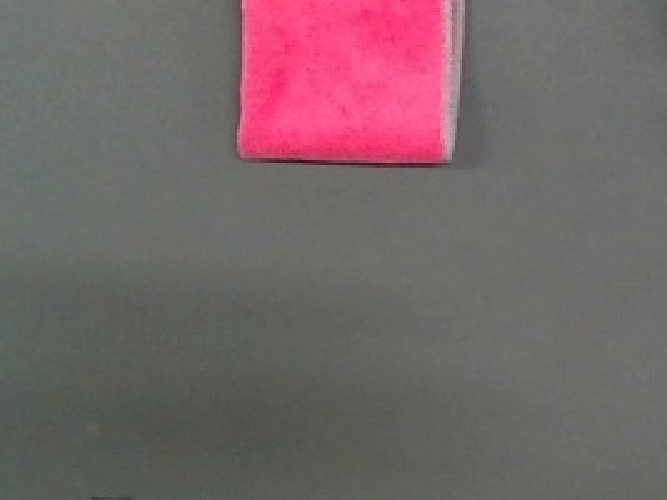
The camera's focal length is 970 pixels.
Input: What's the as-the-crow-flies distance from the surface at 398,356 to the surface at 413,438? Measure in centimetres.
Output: Around 5.2 cm.
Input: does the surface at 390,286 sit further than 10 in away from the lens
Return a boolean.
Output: True
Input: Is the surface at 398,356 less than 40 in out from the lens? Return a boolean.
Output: True
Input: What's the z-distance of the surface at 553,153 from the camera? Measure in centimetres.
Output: Maybe 54.5 cm.
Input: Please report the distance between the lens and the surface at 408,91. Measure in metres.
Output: Approximately 0.529 m.
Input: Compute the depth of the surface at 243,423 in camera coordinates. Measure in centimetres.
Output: It's 60.8 cm away.
